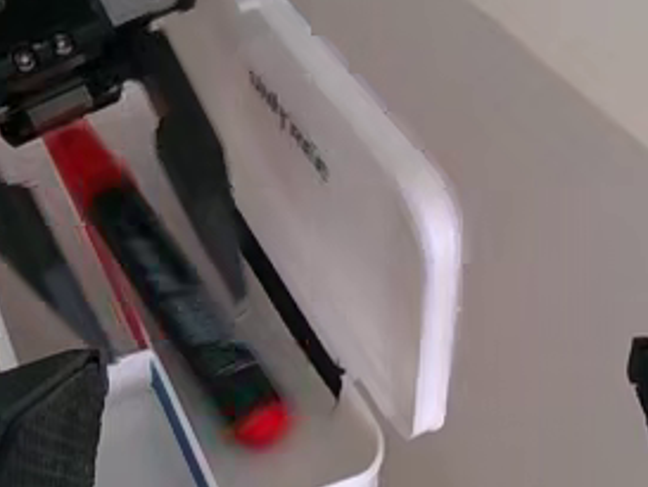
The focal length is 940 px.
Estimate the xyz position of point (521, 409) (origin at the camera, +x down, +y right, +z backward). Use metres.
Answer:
(0.051, 0.061, -0.285)

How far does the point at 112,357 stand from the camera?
26.9 centimetres

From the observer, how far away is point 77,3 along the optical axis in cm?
22.8

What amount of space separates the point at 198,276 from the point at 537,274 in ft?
0.415

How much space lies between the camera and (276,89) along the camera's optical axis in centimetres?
25.3

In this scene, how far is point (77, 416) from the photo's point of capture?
0.092 m

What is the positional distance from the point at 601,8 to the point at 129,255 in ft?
1.075

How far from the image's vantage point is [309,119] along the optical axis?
0.237 m

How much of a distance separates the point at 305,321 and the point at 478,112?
0.175m

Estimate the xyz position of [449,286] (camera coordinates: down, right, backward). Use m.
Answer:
(0.009, 0.027, -0.200)

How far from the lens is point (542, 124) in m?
0.414

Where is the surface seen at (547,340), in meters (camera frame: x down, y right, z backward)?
(0.033, 0.074, -0.310)

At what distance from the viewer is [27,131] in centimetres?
26.0

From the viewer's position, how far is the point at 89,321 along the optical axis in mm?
259

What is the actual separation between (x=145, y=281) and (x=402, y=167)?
114mm

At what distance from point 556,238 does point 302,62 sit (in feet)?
0.542

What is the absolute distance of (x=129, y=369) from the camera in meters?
0.266
